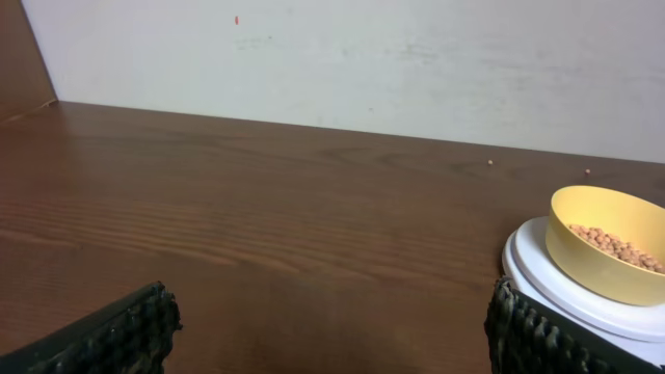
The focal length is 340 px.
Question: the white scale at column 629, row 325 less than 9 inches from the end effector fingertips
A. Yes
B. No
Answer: B. No

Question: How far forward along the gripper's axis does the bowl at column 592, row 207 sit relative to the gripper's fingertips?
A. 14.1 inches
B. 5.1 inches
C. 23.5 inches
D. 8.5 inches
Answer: D. 8.5 inches

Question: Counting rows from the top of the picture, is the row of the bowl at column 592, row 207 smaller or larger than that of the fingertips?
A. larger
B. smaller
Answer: B. smaller

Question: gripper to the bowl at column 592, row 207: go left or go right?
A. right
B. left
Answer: A. right

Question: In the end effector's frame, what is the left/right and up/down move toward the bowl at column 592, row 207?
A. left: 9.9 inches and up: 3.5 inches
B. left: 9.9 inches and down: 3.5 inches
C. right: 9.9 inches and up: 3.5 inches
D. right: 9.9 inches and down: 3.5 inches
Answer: D. right: 9.9 inches and down: 3.5 inches

